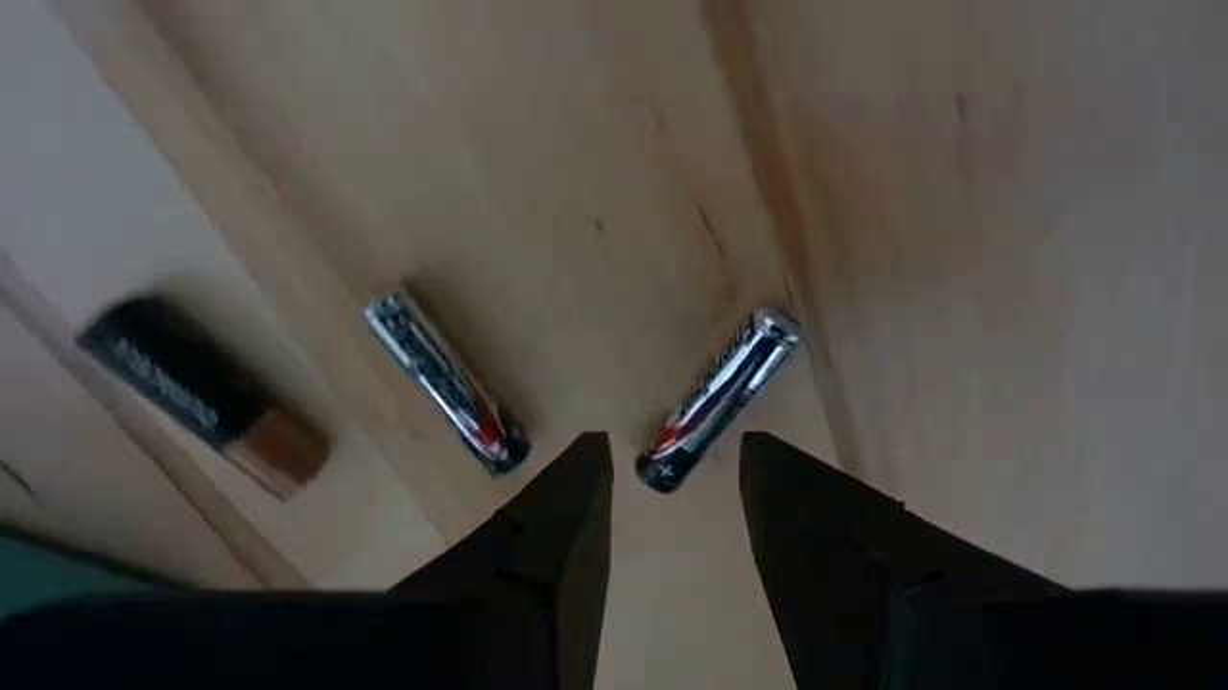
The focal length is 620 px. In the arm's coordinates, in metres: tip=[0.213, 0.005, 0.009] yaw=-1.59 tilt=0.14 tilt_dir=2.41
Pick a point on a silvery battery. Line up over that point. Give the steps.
Silvery battery: pixel (753, 357)
Where the gripper would land: (676, 422)
Error right in the picture: about 0.013 m
Error up in the picture: about 0.014 m
Picture right, in the arm's axes = (cos(yaw), sin(yaw)) = (cos(-1.59), sin(-1.59)) = (-0.019, -1.000)
Picture up, in the arm's axes = (-sin(yaw), cos(yaw)) = (1.000, -0.019)
Move = error right * picture right + error up * picture up = 0.013 * (-0.019, -1.000) + 0.014 * (1.000, -0.019) = (0.014, -0.013) m
Target = tip + move = (0.213, 0.005) + (0.014, -0.013) = (0.227, -0.008) m
Distance to move = sqrt(0.014^2 + (-0.013)^2) = 0.019 m
Lined up to begin with (within 0.02 m)? 0.019 < 0.02, so yes
